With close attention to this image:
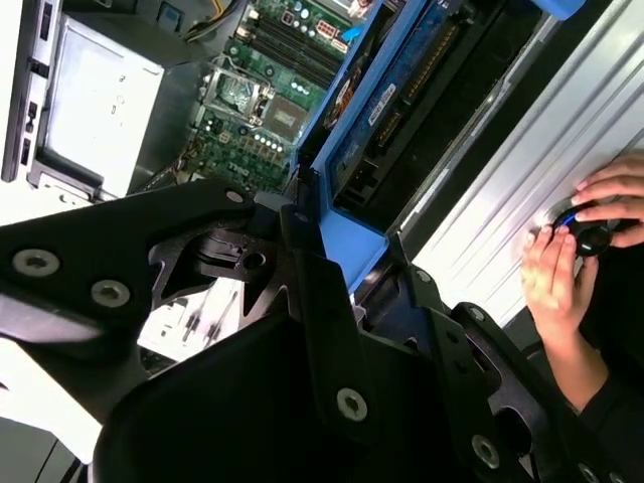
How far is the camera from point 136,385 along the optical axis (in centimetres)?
6.5

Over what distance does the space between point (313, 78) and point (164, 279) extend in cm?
38.7

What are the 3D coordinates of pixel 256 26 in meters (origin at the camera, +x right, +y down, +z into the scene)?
(-0.066, -0.220, 0.408)

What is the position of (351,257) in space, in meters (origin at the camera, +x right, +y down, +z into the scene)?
(0.010, 0.006, 0.128)

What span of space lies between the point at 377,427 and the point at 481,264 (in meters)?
0.532

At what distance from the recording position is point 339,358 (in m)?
0.072

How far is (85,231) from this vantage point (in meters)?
0.074

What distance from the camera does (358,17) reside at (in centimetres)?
40.8

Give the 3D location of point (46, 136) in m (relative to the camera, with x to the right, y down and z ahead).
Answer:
(-0.237, -0.089, 0.341)

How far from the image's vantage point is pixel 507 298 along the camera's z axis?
572 millimetres

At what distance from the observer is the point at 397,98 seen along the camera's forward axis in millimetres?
120

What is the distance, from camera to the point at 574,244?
47.1cm

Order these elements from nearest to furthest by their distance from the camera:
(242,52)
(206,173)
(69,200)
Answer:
1. (69,200)
2. (242,52)
3. (206,173)

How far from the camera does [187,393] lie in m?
0.061

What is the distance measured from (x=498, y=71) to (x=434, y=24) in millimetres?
23

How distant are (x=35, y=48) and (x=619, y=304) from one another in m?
0.866

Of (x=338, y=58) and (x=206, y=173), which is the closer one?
(x=338, y=58)

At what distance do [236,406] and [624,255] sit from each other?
0.798 meters

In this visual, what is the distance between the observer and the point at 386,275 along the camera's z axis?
0.430ft

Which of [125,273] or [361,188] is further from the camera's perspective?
[361,188]

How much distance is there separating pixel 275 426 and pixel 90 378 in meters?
0.031

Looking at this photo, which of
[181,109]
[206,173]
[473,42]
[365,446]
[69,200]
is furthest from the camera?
[206,173]

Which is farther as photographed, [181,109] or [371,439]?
[181,109]
